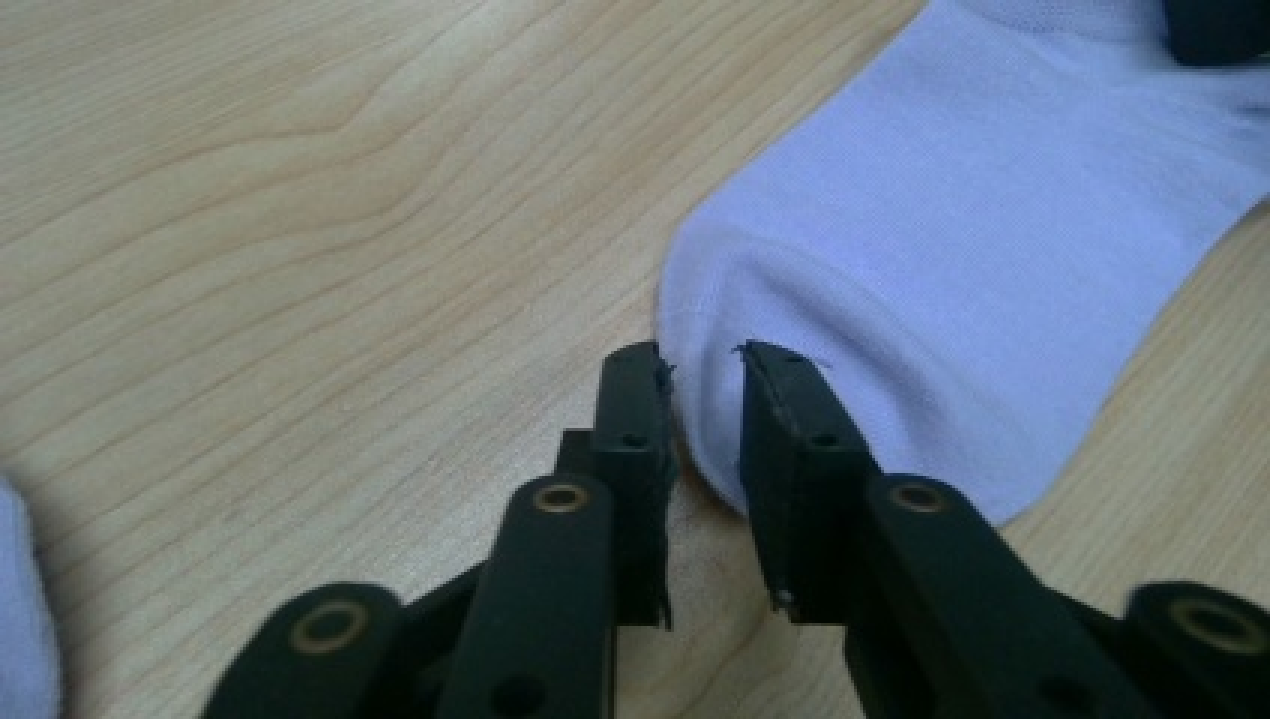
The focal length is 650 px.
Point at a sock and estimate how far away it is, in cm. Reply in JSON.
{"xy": [959, 238], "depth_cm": 13.4}
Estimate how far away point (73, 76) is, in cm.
13.7
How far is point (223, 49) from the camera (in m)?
0.14
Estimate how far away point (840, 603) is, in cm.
7.6
